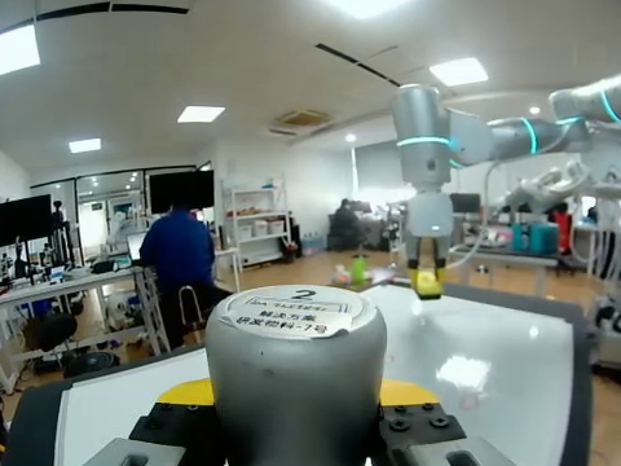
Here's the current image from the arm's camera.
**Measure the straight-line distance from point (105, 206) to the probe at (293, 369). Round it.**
6.1m

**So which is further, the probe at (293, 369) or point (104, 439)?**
Point (104, 439)

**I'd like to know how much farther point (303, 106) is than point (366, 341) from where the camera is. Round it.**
3.8m

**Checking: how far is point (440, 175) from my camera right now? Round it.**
0.4m

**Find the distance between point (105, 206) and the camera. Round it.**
4.5m

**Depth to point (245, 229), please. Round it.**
5.0m

